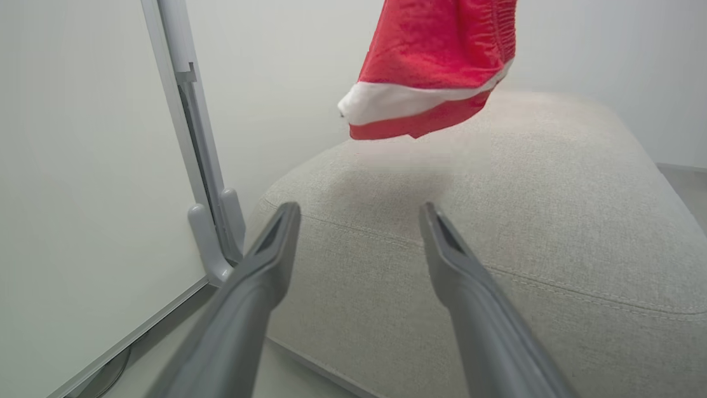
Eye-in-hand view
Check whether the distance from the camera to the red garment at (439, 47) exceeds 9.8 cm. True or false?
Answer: true
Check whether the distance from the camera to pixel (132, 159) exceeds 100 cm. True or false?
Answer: false
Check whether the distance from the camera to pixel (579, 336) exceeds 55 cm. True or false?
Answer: false
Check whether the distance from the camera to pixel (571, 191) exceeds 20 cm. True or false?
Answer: true
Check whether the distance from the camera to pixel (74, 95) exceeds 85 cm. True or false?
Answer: false
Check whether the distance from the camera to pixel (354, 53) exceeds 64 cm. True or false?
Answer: true
